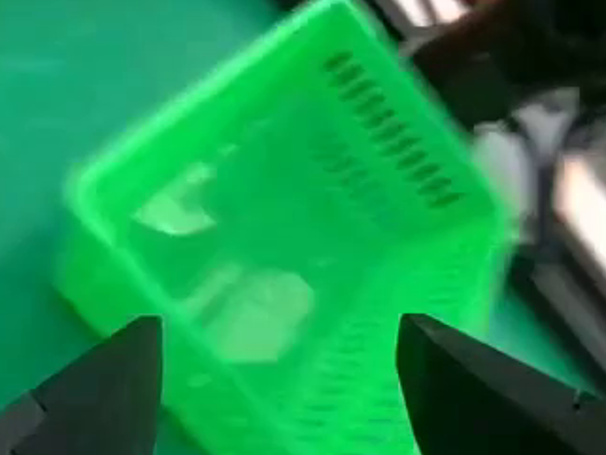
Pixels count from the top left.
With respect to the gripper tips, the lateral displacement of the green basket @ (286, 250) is 1.3cm to the right.
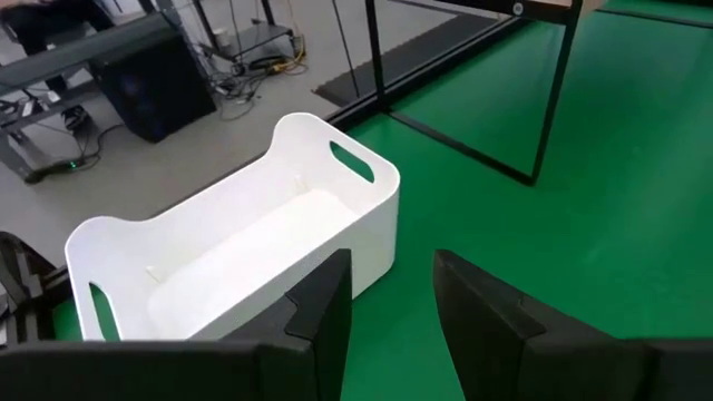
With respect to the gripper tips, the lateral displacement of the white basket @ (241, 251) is 11.1cm to the left.
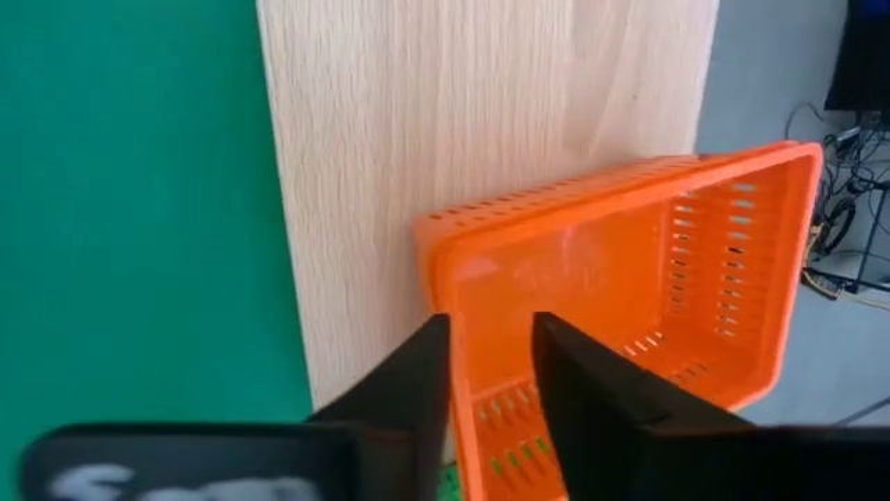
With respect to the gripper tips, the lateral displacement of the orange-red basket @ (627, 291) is 8.0cm to the right.
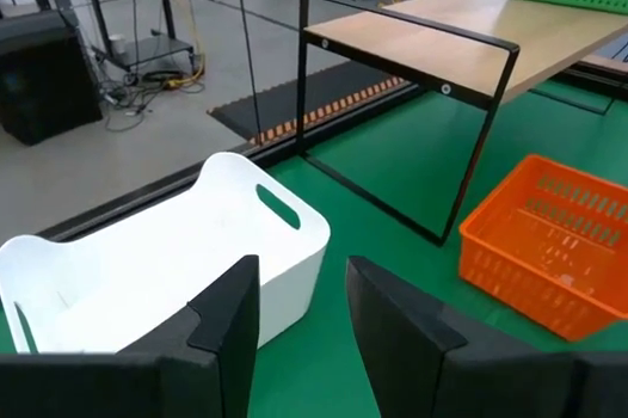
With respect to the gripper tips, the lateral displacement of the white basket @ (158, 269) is 10.6cm to the left.
